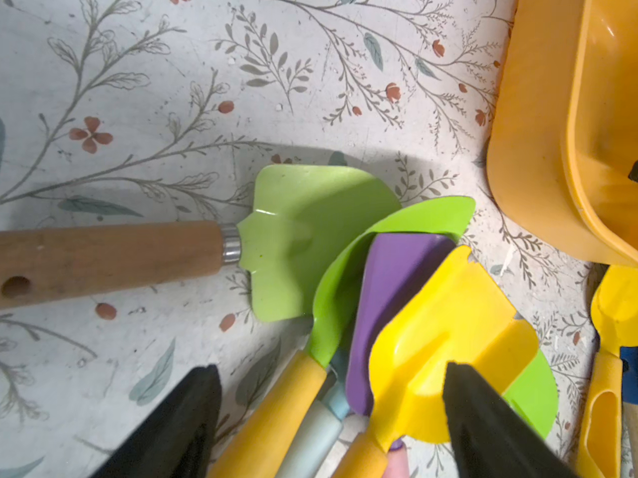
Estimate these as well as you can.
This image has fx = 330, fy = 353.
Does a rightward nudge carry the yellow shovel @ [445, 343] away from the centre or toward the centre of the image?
away from the centre
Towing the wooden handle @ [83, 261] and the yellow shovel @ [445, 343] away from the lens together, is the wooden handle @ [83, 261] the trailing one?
yes
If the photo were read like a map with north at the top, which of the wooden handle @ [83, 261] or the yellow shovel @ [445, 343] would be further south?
the yellow shovel
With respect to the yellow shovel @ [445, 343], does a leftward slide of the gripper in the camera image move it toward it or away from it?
away from it
